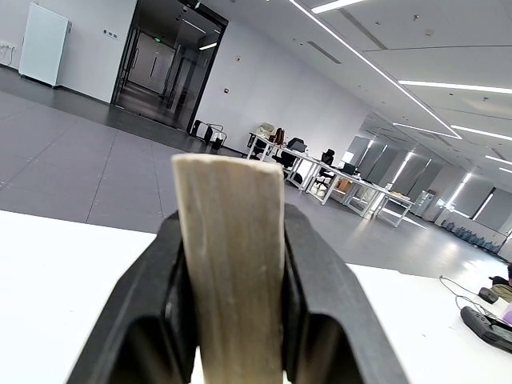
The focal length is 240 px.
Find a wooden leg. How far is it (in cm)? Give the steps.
Position in the image: (230, 198)
Edge pixels: (188, 269), (283, 269)
Size in the image = 283 − 188 = 95 px
Physical size ≈ 2.5 cm
Depth = focal length × physical size ÷ size in the image = 240 × 2.5 ÷ 95 = 6.3 cm
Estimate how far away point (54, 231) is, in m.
0.343
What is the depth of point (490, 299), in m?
0.951
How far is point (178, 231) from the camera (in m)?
0.071
